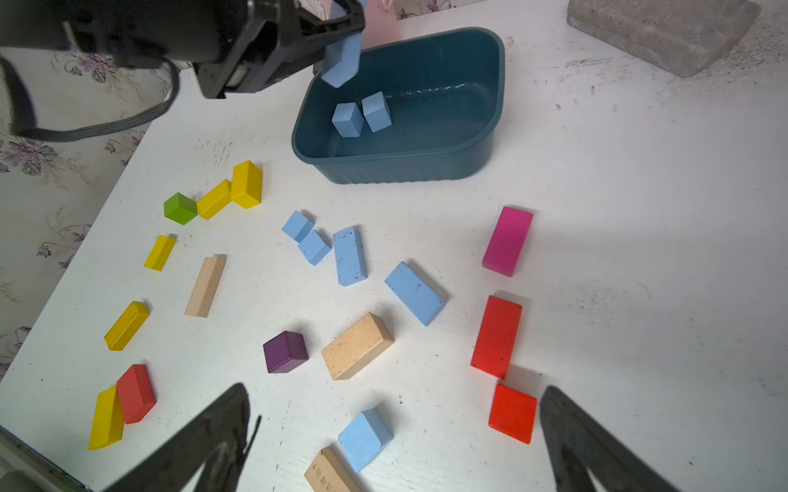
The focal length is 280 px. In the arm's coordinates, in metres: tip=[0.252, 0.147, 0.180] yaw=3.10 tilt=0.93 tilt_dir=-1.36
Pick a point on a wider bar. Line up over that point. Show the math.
Wider bar: pixel (413, 294)
Spot straight below the gripper: (457, 390)
Offset right in the picture ≈ -0.033 m
Offset up in the picture ≈ 0.080 m
Picture right, in the arm's axes = (cos(yaw), sin(yaw)) = (cos(3.10), sin(3.10)) = (-0.999, 0.042)
Picture up, in the arm's axes = (-sin(yaw), cos(yaw)) = (-0.042, -0.999)
Move = offset right × picture right + offset up × picture up = -0.033 × (-0.999, 0.042) + 0.080 × (-0.042, -0.999) = (0.030, -0.081) m
Target = tip + move = (0.252, 0.147) + (0.030, -0.081) = (0.282, 0.066) m
Length of the move = √(0.030² + (-0.081)²) = 0.086 m
Lined up already (within 0.02 m)? 0.086 ≥ 0.02, so no
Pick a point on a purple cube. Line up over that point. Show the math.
Purple cube: pixel (284, 351)
Spot straight below the gripper: (457, 390)
Offset right in the picture ≈ -0.164 m
Offset up in the picture ≈ 0.029 m
Picture right, in the arm's axes = (cos(yaw), sin(yaw)) = (cos(3.10), sin(3.10)) = (-0.999, 0.042)
Picture up, in the arm's axes = (-sin(yaw), cos(yaw)) = (-0.042, -0.999)
Move = offset right × picture right + offset up × picture up = -0.164 × (-0.999, 0.042) + 0.029 × (-0.042, -0.999) = (0.163, -0.036) m
Target = tip + move = (0.252, 0.147) + (0.163, -0.036) = (0.415, 0.111) m
Length of the move = √(0.163² + (-0.036)²) = 0.167 m
Lined up already (within 0.02 m)? 0.167 ≥ 0.02, so no
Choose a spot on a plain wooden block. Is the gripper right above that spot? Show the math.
Plain wooden block: pixel (357, 345)
Spot straight below the gripper: (457, 390)
Offset right in the picture ≈ -0.085 m
Offset up in the picture ≈ 0.035 m
Picture right, in the arm's axes = (cos(yaw), sin(yaw)) = (cos(3.10), sin(3.10)) = (-0.999, 0.042)
Picture up, in the arm's axes = (-sin(yaw), cos(yaw)) = (-0.042, -0.999)
Move = offset right × picture right + offset up × picture up = -0.085 × (-0.999, 0.042) + 0.035 × (-0.042, -0.999) = (0.083, -0.039) m
Target = tip + move = (0.252, 0.147) + (0.083, -0.039) = (0.335, 0.108) m
Length of the move = √(0.083² + (-0.039)²) = 0.092 m
Lined up (within 0.02 m)? 0.092 ≥ 0.02, so no
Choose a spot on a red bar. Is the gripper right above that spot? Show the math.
Red bar: pixel (496, 337)
Spot straight below the gripper: (457, 390)
Offset right in the picture ≈ 0.038 m
Offset up in the picture ≈ 0.040 m
Picture right, in the arm's axes = (cos(yaw), sin(yaw)) = (cos(3.10), sin(3.10)) = (-0.999, 0.042)
Picture up, in the arm's axes = (-sin(yaw), cos(yaw)) = (-0.042, -0.999)
Move = offset right × picture right + offset up × picture up = 0.038 × (-0.999, 0.042) + 0.040 × (-0.042, -0.999) = (-0.040, -0.038) m
Target = tip + move = (0.252, 0.147) + (-0.040, -0.038) = (0.212, 0.109) m
Length of the move = √((-0.040)² + (-0.038)²) = 0.055 m
Lined up (within 0.02 m)? 0.055 ≥ 0.02, so no
